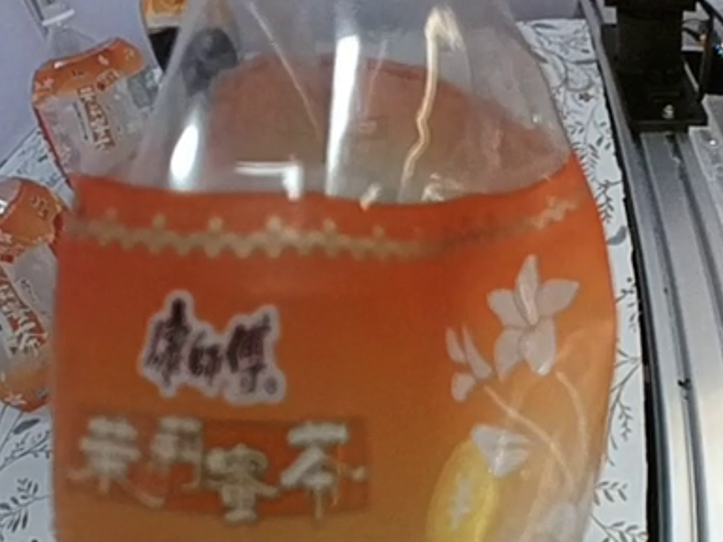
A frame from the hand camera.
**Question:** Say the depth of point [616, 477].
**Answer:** 29.0 centimeters

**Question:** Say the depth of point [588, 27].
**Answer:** 63.9 centimeters

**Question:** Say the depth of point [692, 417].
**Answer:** 30.7 centimeters

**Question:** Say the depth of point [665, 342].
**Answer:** 34.1 centimeters

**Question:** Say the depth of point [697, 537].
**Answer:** 25.9 centimeters

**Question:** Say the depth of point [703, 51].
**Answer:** 53.2 centimeters

